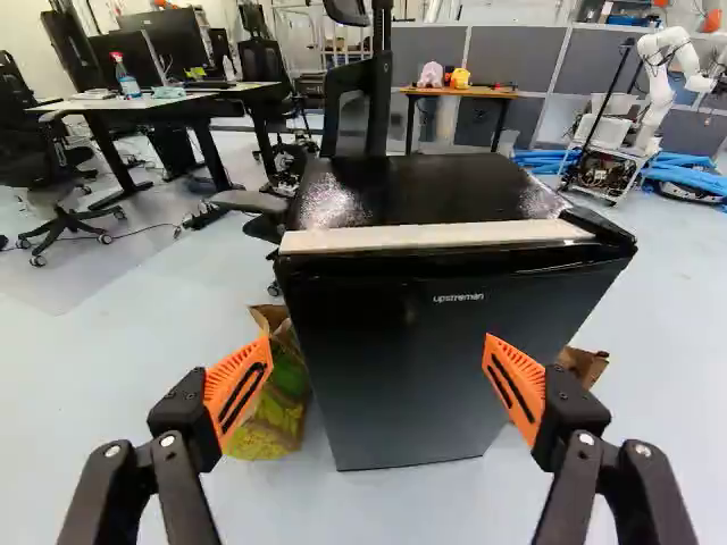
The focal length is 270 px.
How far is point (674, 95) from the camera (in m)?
1.76
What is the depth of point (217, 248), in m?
1.72
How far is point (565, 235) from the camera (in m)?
0.36
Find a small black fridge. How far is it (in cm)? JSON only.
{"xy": [412, 256], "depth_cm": 33.0}
